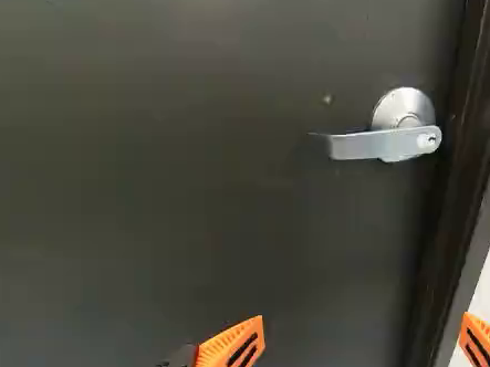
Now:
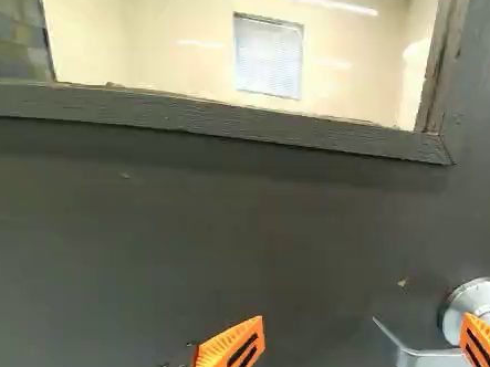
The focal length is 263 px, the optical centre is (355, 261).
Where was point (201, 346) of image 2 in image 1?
on the gripper
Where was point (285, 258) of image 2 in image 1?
[215, 78]
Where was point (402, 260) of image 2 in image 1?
[322, 72]
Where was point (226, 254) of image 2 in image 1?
[159, 80]
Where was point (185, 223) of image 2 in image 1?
[113, 49]
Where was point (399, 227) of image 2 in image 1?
[312, 34]
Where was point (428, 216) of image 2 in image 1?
[335, 19]
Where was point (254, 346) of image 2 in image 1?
on the gripper
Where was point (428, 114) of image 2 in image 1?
out of view
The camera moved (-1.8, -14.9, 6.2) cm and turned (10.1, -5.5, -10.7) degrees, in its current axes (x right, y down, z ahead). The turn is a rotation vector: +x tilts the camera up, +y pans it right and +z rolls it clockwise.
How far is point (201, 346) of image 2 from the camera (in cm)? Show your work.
In image 1: it moves with the camera, so can't triangulate
Estimated depth ≈ 13.9 cm
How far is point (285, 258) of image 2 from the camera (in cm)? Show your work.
In image 1: (215, 78)
Lens distortion: small
With the camera's turn undone = (215, 78) rotated by (-10.1, 5.5, 10.7) degrees = (285, 128)
Shift in y = 128 − 258 = -130 px
Pixels from centre = 128 − 261 = -133 px
Depth = (focal length × move down − pixels from centre × move ahead) ÷ shift = (263 × (-14.9) − (-133) × 6.2) ÷ (-130) = (-3918.7 − (-824.6)) ÷ (-130) = -3094.1 ÷ (-130) = 23.8 cm
